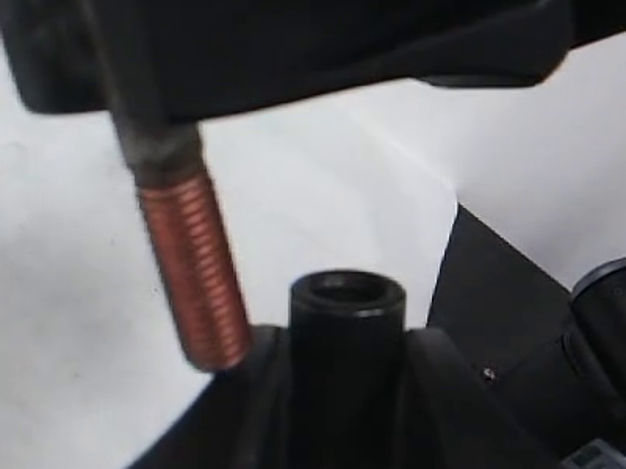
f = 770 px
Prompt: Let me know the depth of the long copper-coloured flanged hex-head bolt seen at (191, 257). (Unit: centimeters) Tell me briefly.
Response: Looks like 9.1 centimetres.

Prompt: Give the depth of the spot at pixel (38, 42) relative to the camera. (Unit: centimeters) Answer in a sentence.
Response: The depth is 8.2 centimetres.

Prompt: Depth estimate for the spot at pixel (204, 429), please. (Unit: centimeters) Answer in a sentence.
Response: It's 8.7 centimetres away.

